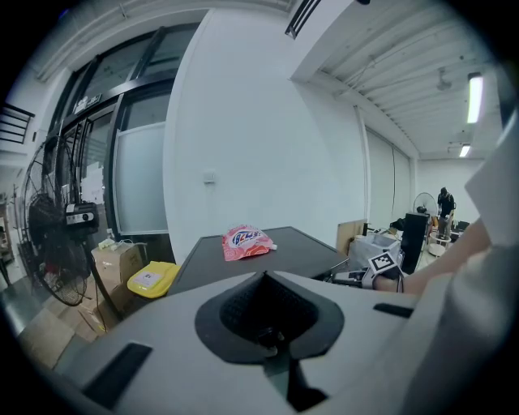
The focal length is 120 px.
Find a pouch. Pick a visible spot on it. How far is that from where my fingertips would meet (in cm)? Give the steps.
Where the fingertips would meet: at (269, 265), depth ≈ 11.0 cm
Pouch: at (246, 241), depth ≈ 51.4 cm
Forward = object depth − fingertip depth = 51.4 − 11.0 = 40.4 cm
Right of the fingertips ≈ -6.7 cm
Down from the fingertips ≈ 8.9 cm
Distance = √(forward² + right² + down²) = √(40.4² + (-6.7)² + 8.9²) = 41.9 cm
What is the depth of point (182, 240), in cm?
90.4
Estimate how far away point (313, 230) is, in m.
1.191
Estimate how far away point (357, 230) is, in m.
1.343
